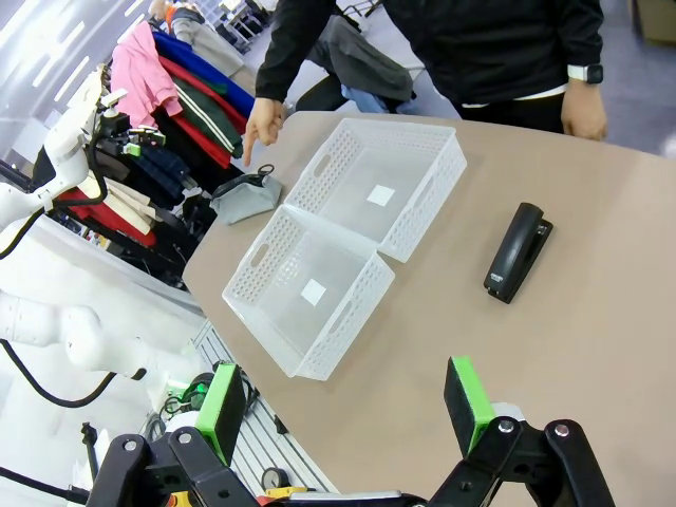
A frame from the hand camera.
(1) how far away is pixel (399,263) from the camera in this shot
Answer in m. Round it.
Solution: 0.58m
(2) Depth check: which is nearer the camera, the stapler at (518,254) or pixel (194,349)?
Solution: the stapler at (518,254)
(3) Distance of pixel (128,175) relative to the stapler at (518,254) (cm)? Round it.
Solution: 199cm
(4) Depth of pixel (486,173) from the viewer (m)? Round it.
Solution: 0.54m
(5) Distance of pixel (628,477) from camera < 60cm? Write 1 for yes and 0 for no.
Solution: 1
